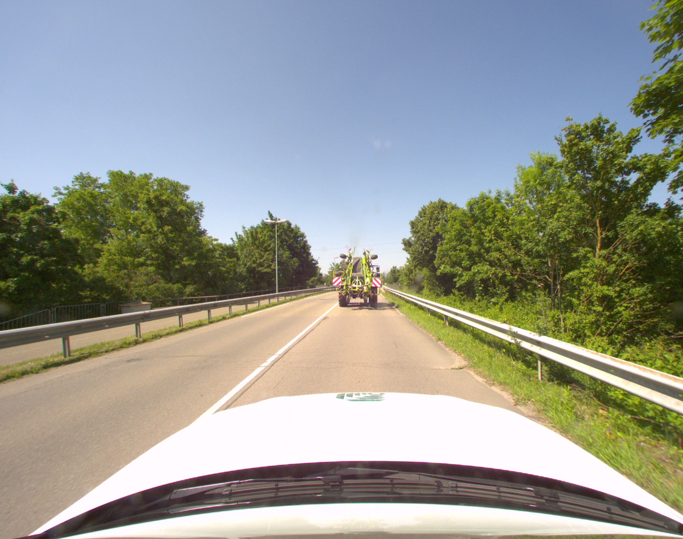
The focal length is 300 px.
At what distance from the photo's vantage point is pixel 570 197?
10956 mm

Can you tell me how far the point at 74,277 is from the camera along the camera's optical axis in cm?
1607

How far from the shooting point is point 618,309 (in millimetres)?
9861

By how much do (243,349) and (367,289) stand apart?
9456 mm

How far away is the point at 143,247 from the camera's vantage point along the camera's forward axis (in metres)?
23.0

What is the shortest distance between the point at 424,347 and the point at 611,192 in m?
8.30

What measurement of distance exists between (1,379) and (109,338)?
6.27 metres

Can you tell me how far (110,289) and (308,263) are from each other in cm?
3326

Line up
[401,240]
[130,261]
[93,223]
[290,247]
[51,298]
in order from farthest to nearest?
[290,247] > [93,223] > [401,240] > [130,261] > [51,298]

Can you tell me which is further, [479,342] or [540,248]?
[540,248]

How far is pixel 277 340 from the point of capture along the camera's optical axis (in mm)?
7939

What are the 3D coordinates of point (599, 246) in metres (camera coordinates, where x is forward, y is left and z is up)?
(9.40, -8.48, 0.73)

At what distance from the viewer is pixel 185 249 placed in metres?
23.6

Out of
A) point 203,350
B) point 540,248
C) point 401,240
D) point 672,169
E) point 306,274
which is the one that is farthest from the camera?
point 306,274

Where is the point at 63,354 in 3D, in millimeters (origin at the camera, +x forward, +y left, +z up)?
(7457, 6635, -2021)

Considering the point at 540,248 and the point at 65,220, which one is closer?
the point at 540,248

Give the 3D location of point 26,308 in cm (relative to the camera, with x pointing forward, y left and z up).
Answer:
(1424, 1421, -175)

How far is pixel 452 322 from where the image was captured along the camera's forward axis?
31.6ft

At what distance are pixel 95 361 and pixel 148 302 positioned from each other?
1519 cm

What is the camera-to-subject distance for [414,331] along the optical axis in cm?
899

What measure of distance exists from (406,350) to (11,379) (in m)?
6.90

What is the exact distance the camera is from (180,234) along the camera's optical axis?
24154 millimetres

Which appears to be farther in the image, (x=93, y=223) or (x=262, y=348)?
(x=93, y=223)
